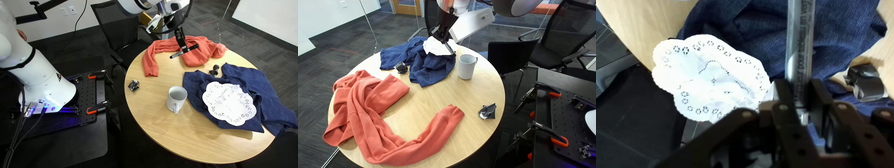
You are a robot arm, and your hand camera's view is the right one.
the marker at pixel (x=800, y=35) camera depth: 0.15 metres
more distant: pixel (x=755, y=70) or pixel (x=807, y=34): pixel (x=755, y=70)
pixel (x=794, y=28) or pixel (x=655, y=129) in front: pixel (x=794, y=28)
viewer distance to pixel (x=805, y=43): 0.15 metres
shallower of pixel (x=624, y=125) and pixel (x=838, y=38): pixel (x=838, y=38)
dist pixel (x=624, y=125) to pixel (x=794, y=28): 0.92 metres
true distance the marker at pixel (x=800, y=35) to pixel (x=655, y=129): 0.97 metres
